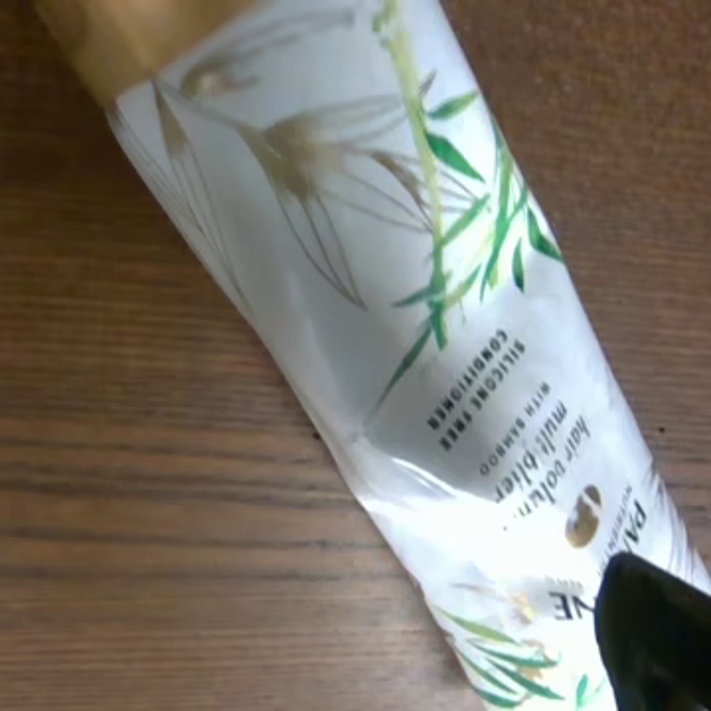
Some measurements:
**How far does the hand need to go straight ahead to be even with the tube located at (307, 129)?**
18 millimeters

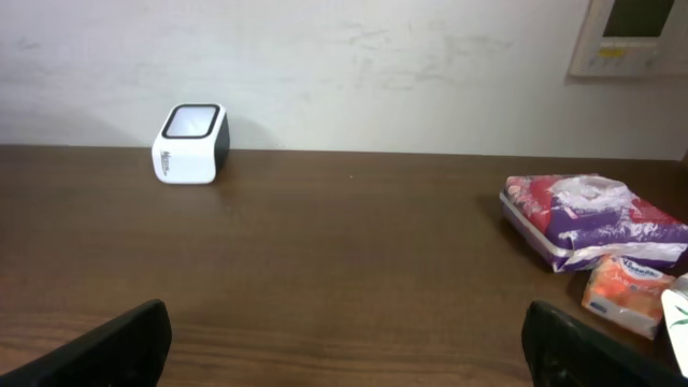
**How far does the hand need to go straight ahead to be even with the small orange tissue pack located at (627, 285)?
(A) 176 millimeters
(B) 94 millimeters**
A

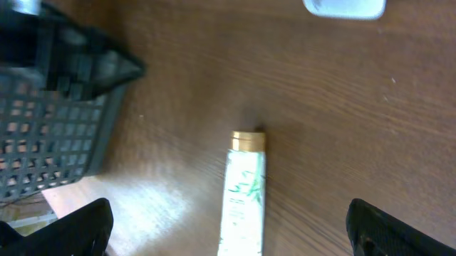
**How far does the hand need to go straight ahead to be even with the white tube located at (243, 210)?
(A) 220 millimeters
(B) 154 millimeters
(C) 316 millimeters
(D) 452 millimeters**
B

